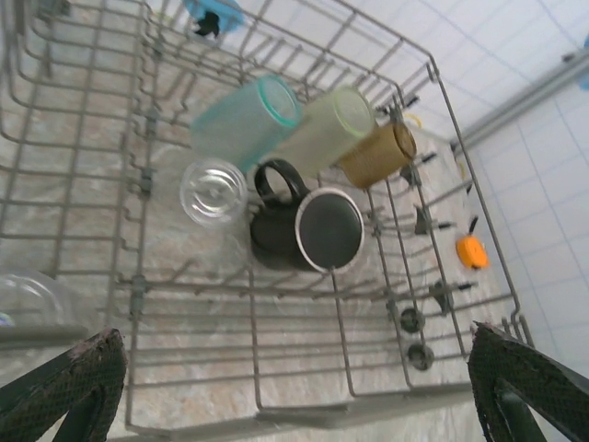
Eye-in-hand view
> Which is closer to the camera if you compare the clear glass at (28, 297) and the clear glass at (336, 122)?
clear glass at (28, 297)
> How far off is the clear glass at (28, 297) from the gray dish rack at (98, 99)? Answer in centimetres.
28.6
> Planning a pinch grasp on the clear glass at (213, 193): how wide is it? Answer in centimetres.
5.5
